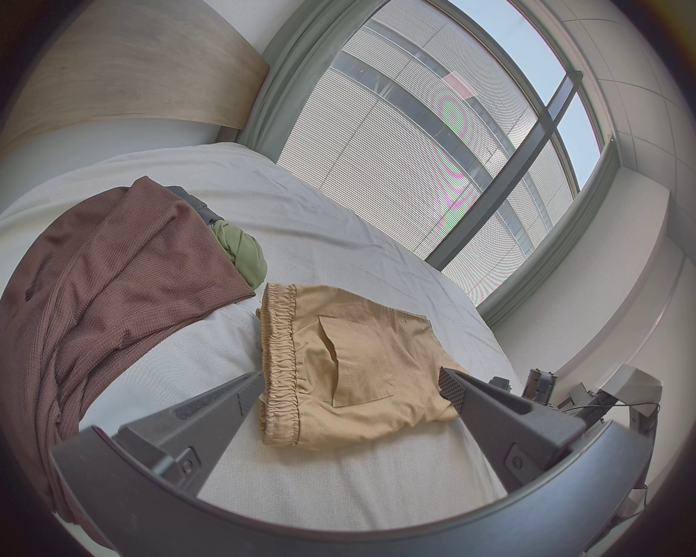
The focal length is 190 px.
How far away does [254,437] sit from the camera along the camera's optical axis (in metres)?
0.135

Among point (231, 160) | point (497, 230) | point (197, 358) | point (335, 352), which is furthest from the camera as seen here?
point (497, 230)

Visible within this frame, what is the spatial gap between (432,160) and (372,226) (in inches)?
24.18

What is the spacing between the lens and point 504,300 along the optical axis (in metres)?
1.445

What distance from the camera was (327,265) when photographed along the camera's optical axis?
1.441 feet

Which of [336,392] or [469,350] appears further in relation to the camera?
[469,350]

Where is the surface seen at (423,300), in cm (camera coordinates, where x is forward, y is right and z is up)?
(65.0, 27.3, -7.8)

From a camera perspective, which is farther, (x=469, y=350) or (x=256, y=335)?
(x=469, y=350)

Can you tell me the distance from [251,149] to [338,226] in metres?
0.741

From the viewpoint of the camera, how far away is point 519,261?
4.478ft

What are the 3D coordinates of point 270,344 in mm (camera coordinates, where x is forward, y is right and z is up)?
(159, -71, -60)

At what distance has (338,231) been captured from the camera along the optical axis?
0.647m

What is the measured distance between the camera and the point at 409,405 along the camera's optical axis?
0.722ft

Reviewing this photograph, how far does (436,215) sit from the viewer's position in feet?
4.116

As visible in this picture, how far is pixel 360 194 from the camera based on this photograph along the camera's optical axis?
1.149 metres

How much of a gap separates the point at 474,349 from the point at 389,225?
944 mm

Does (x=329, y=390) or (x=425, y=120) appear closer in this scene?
(x=329, y=390)

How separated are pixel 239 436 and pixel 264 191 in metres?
0.610

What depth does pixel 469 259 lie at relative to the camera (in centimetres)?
136.0

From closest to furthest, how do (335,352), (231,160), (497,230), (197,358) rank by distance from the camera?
(197,358), (335,352), (231,160), (497,230)

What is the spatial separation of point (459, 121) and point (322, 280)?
138.3cm

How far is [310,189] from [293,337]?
2.996 feet

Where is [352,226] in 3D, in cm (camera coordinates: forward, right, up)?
(80.3, 1.8, 22.9)
